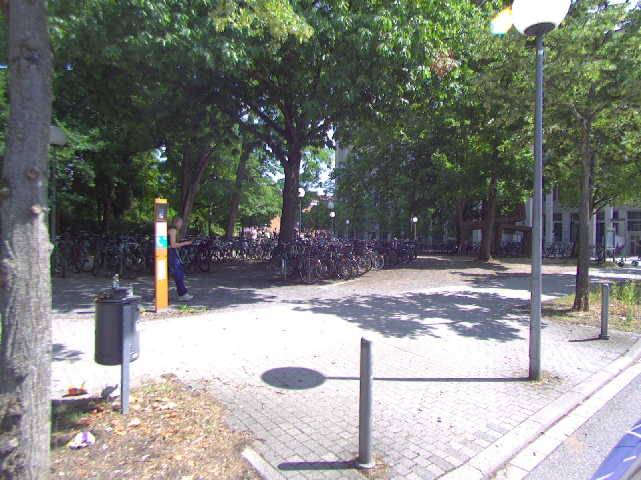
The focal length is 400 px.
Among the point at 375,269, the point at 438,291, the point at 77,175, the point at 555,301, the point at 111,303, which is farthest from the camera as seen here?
the point at 77,175

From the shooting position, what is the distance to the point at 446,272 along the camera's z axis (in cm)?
1450

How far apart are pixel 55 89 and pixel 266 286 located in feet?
26.6

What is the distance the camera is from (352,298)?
8.33 m

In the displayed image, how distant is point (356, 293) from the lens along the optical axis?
8.92 meters

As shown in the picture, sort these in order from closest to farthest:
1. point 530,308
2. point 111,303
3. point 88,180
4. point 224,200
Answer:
point 111,303, point 530,308, point 88,180, point 224,200

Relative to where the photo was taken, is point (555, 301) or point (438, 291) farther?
point (438, 291)

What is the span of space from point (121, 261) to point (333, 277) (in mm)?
5955

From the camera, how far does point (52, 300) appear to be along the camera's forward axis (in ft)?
23.5

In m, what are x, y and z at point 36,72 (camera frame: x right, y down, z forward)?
(-1.43, -0.81, 2.00)

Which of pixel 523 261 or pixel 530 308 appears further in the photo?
pixel 523 261

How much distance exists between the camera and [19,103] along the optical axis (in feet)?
6.52

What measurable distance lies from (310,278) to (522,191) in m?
12.2

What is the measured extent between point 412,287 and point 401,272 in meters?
3.50

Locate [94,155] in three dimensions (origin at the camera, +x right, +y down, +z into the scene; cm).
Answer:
(-1087, -393, 1909)

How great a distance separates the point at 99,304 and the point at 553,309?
8333mm

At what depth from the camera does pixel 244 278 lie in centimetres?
1143

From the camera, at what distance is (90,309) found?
6.43m

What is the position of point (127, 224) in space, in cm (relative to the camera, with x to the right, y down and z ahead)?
(-1408, -107, 2897)

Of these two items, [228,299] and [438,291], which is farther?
[438,291]

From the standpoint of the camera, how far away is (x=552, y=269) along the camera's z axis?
1749 centimetres

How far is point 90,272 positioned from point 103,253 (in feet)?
4.24

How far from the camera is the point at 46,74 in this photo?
2.04m
